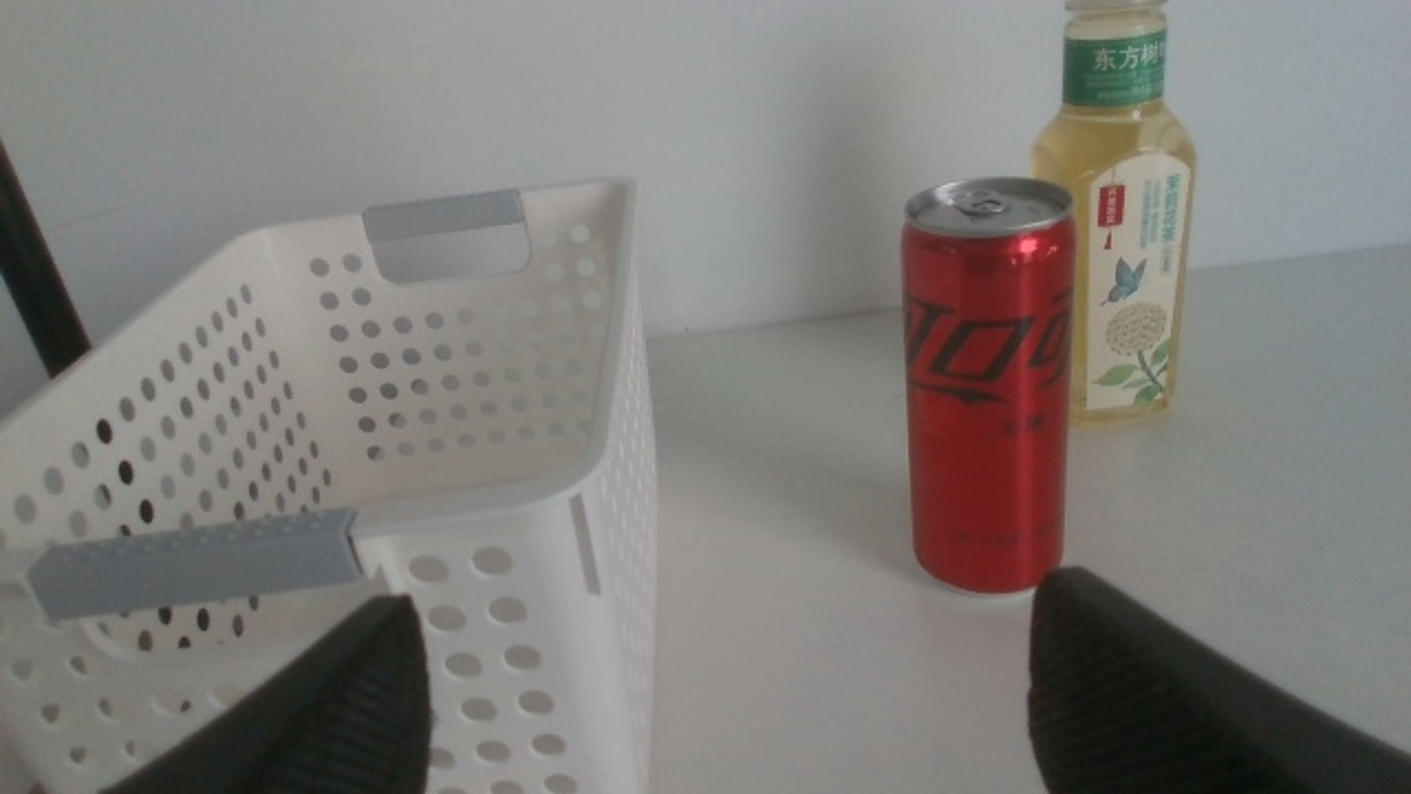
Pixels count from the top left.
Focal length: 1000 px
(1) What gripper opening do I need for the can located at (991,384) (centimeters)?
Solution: approximately 5.2 centimeters
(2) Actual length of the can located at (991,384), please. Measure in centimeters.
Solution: approximately 15.0 centimeters
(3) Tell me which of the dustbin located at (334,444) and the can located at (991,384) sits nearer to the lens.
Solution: the can
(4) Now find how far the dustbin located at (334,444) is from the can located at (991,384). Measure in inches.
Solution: approximately 12.8 inches
